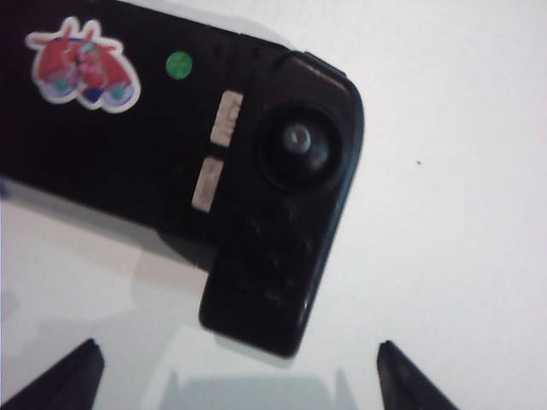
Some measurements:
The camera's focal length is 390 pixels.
Tell me the distance between the point at (131, 376) and the point at (9, 139).
[A] 241 millimetres
[B] 126 millimetres
Answer:
B
Which sits in front relative to the camera, the point at (456, 358) or the point at (130, 68)?
[A] the point at (456, 358)
[B] the point at (130, 68)
Answer:
B
I want to know how far the point at (355, 219) is from the camera.
[A] 296 millimetres
[B] 168 millimetres
Answer:
B
How much distance lies between the point at (355, 219) and the point at (500, 289), point to point?
[A] 139 millimetres
[B] 66 millimetres
[C] 31 millimetres
[D] 292 millimetres
Answer:
B
For the point at (9, 139) and the point at (131, 376), whose distance to the camera is larger?
[A] the point at (131, 376)
[B] the point at (9, 139)
Answer:
A
Let me check the distance from the point at (456, 358) to the point at (130, 68).
[A] 69 millimetres
[B] 111 millimetres
[C] 178 millimetres
Answer:
C
Depth of the point at (234, 260) from the viewer?
[A] 82 millimetres
[B] 51 millimetres
[C] 32 millimetres
[D] 131 millimetres
Answer:
D
Along the viewing direction, how far away is the point at (500, 289)?
[A] 76 millimetres
[B] 36 millimetres
[C] 163 millimetres
Answer:
C
